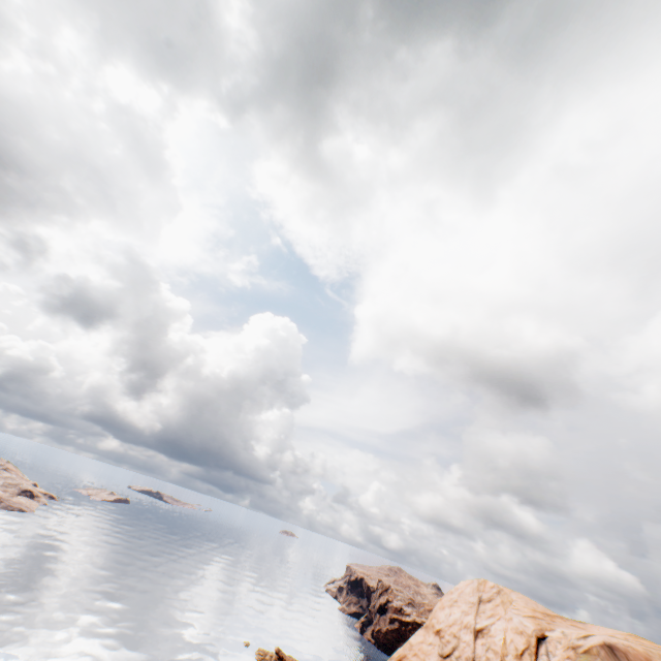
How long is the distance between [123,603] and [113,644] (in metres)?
18.4

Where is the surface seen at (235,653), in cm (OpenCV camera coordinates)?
(-1919, 6555, 6712)

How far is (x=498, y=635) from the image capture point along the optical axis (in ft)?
138

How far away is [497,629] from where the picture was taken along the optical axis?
43.0 meters

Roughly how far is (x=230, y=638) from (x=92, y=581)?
117 feet

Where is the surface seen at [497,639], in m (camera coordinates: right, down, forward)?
(21.02, 38.99, 41.66)

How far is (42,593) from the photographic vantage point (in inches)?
2598

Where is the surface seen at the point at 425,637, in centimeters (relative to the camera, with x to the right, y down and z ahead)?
(1434, 4663, 5016)

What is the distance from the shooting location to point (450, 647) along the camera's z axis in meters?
46.3

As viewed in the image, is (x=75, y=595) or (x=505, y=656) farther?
(x=75, y=595)

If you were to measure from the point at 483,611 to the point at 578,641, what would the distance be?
739 inches

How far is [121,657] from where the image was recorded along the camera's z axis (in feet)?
178

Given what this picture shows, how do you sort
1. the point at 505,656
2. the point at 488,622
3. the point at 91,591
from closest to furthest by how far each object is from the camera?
the point at 505,656 < the point at 488,622 < the point at 91,591

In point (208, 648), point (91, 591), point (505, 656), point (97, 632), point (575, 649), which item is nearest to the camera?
point (575, 649)

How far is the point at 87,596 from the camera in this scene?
70500 mm

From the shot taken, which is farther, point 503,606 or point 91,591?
point 91,591

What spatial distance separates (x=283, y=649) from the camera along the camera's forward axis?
7581cm

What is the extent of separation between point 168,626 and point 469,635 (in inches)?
2419

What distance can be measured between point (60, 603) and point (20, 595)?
7.11 meters

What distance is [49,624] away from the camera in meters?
56.8

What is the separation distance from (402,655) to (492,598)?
16.3 metres

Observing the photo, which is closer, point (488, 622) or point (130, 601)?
point (488, 622)

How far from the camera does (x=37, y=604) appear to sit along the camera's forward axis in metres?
61.5
